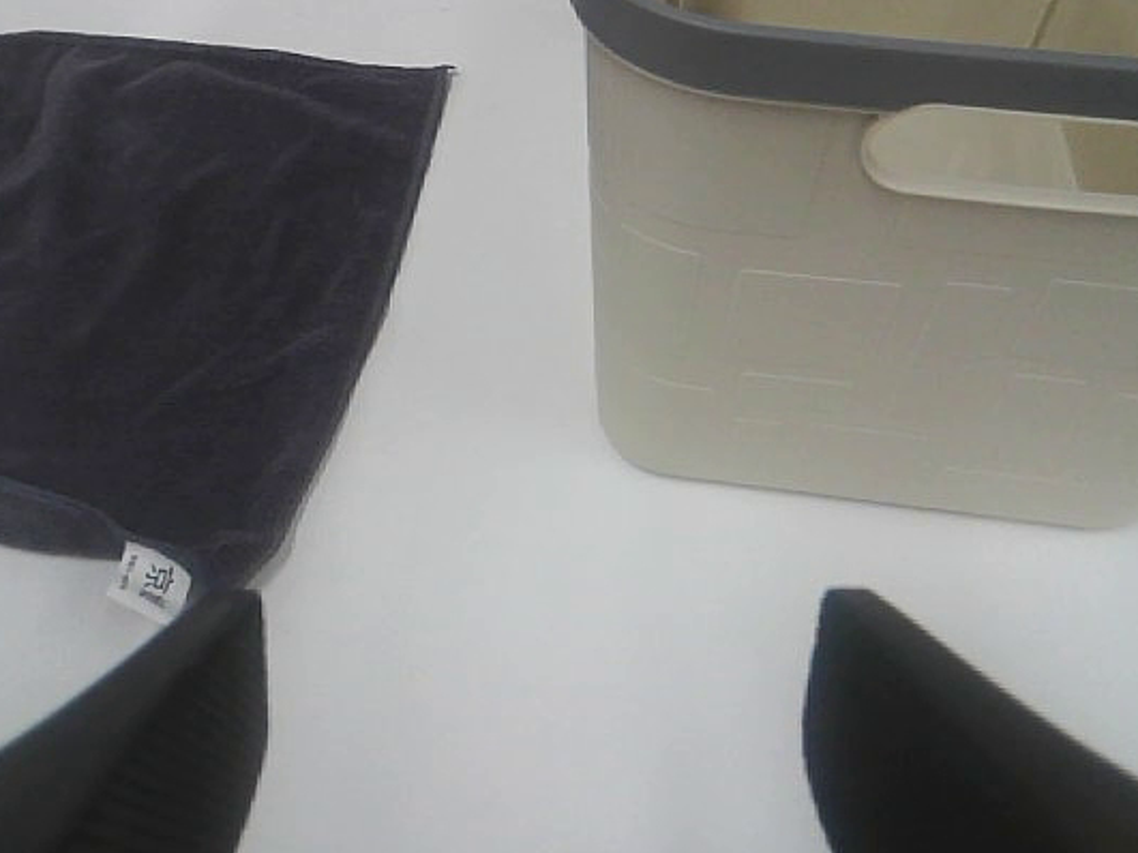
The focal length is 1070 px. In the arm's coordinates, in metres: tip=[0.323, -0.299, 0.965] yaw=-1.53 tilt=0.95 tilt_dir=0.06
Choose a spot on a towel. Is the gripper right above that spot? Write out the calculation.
Towel: pixel (129, 320)
Where the gripper would land: below the picture
Offset right in the picture ≈ -0.172 m
Offset up in the picture ≈ 0.238 m
Picture right, in the arm's axes = (cos(yaw), sin(yaw)) = (cos(-1.53), sin(-1.53)) = (0.041, -0.999)
Picture up, in the arm's axes = (-sin(yaw), cos(yaw)) = (0.999, 0.041)
Move = offset right × picture right + offset up × picture up = -0.172 × (0.041, -0.999) + 0.238 × (0.999, 0.041) = (0.231, 0.182) m
Goal = tip + move = (0.323, -0.299) + (0.231, 0.182) = (0.554, -0.117) m
Distance to move = √(0.231² + 0.182²) = 0.294 m
Lined up (within 0.02 m)? 0.294 ≥ 0.02, so no
